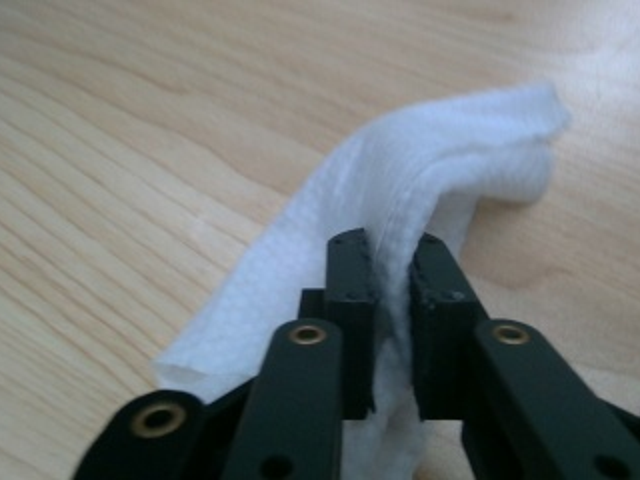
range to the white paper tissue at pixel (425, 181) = 9.2 cm
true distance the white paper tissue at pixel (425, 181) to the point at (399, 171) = 0.7 cm
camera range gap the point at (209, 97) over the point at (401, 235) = 6.6 cm
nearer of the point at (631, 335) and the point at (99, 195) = The point at (631, 335)
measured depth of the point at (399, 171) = 9.7 cm
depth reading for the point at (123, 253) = 12.8 cm
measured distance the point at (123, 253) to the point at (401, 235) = 8.3 cm
